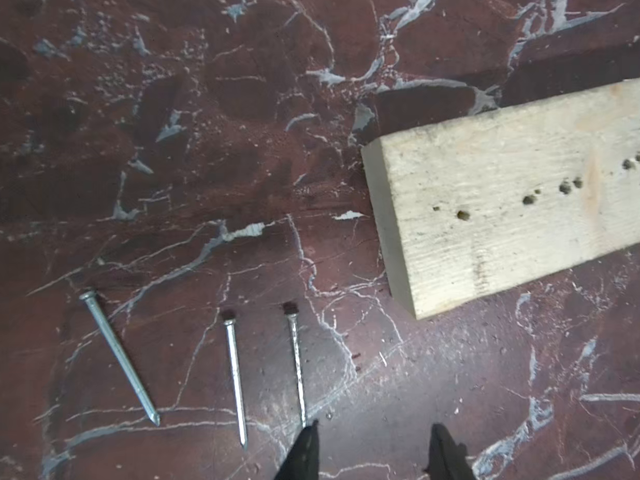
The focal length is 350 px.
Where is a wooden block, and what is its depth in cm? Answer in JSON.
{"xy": [513, 192], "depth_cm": 16.7}
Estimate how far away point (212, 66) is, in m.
0.17
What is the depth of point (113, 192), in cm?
16.0
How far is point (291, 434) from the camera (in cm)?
19.1
